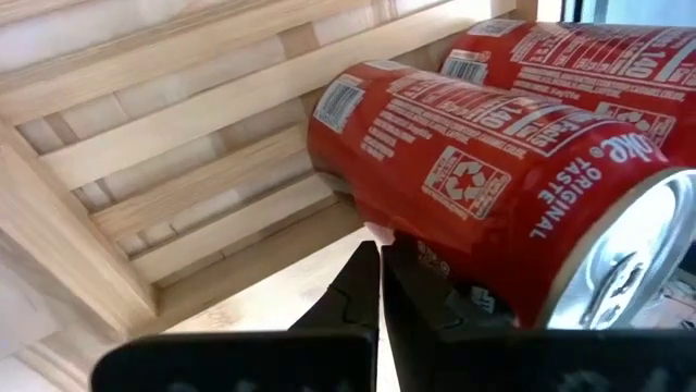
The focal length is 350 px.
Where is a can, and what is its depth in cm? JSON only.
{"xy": [537, 191], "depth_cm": 7.3}
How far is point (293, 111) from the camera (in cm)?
15.7
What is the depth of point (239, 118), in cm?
14.8
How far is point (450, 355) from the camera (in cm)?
5.2
